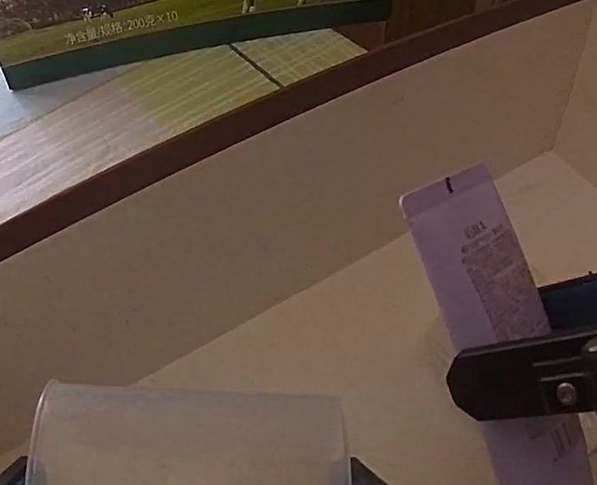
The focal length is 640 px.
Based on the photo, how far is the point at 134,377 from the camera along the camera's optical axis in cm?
25.7

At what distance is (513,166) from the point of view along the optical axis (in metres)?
0.335

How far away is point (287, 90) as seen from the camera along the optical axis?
0.203 meters

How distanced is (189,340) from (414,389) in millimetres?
96

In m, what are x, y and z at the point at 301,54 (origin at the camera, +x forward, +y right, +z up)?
(0.413, 0.005, 0.124)

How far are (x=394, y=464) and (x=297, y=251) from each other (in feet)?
0.310

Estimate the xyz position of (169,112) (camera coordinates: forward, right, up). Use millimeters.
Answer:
(380, -76, 80)

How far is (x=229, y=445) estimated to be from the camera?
0.130 metres

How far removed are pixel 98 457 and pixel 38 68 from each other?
34.1 centimetres

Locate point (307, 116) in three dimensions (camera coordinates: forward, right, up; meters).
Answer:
(0.212, 0.004, 0.042)

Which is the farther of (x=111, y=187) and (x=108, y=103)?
(x=108, y=103)

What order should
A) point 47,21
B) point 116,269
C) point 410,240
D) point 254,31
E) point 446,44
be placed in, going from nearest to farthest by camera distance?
1. point 116,269
2. point 446,44
3. point 410,240
4. point 47,21
5. point 254,31

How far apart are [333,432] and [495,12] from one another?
18.3 cm

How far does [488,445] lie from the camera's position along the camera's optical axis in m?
0.164

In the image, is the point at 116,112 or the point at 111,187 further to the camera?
the point at 116,112

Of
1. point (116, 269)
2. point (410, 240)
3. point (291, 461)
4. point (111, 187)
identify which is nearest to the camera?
point (291, 461)

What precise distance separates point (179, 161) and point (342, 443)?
0.101 metres

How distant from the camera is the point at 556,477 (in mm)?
158

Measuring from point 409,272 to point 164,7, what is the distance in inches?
9.03

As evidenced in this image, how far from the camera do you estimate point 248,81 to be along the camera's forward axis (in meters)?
0.397

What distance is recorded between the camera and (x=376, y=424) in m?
0.251

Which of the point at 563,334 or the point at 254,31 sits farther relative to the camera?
the point at 254,31

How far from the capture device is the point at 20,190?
1.123 ft
